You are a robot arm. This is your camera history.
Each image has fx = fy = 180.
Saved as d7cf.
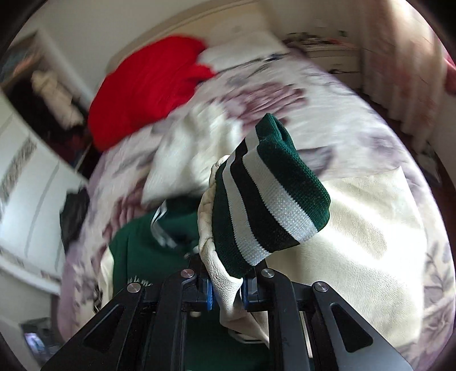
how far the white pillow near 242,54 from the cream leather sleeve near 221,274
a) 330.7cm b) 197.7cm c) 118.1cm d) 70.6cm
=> c
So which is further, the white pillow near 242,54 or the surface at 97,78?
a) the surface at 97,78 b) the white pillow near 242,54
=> a
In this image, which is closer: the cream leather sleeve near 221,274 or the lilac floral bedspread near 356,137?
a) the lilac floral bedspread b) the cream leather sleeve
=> b
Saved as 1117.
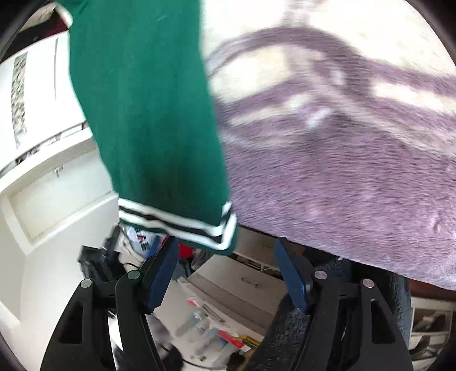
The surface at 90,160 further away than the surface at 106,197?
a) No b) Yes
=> a
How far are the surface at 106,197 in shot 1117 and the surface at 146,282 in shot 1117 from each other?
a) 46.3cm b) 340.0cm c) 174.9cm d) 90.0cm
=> b
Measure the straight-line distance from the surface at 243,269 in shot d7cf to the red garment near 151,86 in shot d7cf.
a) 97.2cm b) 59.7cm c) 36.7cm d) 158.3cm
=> a
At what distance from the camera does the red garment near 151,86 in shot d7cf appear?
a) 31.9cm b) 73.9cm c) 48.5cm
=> b
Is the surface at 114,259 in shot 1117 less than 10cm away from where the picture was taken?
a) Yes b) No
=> b
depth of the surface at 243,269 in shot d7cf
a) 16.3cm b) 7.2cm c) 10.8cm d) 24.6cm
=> b
